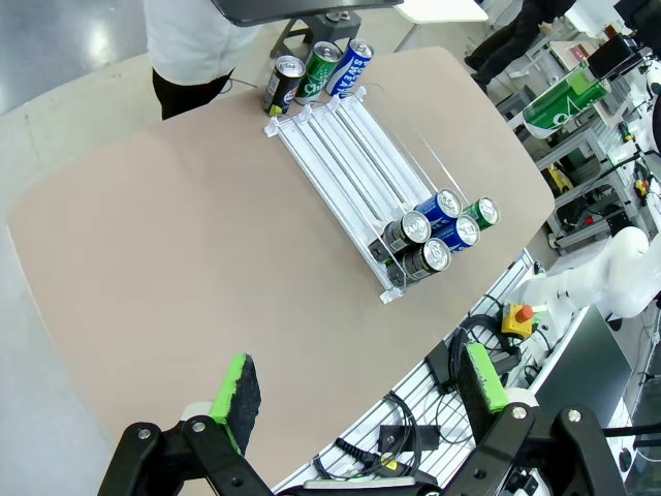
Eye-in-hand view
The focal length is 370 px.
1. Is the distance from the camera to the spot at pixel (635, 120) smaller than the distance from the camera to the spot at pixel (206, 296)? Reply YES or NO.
NO
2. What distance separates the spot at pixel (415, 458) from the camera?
The camera depth at the spot at pixel (415, 458) is 692 millimetres.
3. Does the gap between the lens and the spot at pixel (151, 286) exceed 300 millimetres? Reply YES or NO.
YES
